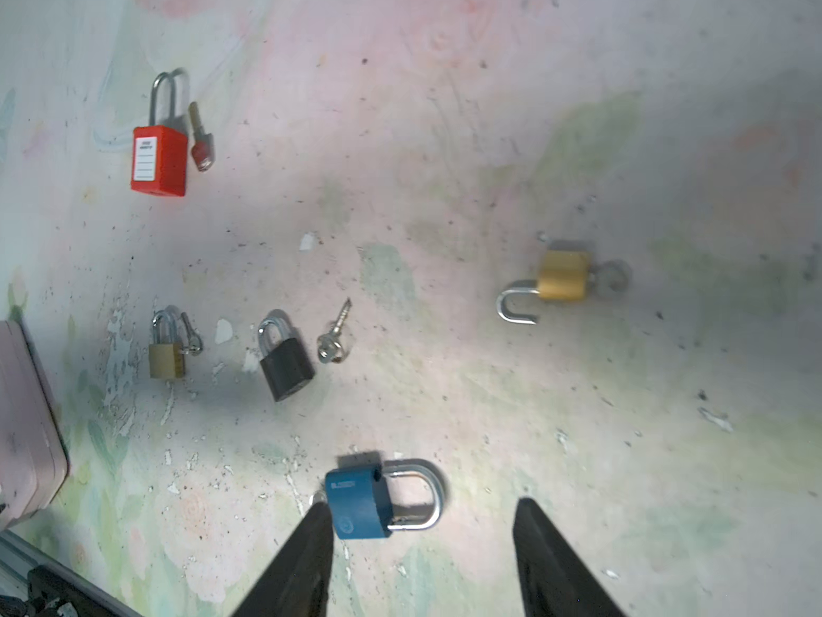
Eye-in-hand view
If a spotlight sweeping sideways lit the black padlock @ (288,369) first and then the red padlock @ (161,145), which way was it moving, right or left?
Answer:
Left.
In a top-bottom mirrored copy of this photo, which side shows the small key @ (204,140), left or right?
Answer:
Left.
Which way would a fan aimed from the red padlock @ (161,145) at the black padlock @ (288,369) push the air, right or left as seen by the camera?
Answer:
Right.
Relative to the small key @ (204,140), is the camera's pointing error a rightward one?
Answer:
Yes.
If the image is covered over from the bottom upward, is the brass padlock @ (165,349) hidden before the small key @ (204,140)?
Answer:
Yes.
Which edge of the image, right or left, is the gripper closer to than the brass padlock @ (165,349) is?
Answer:
Right.
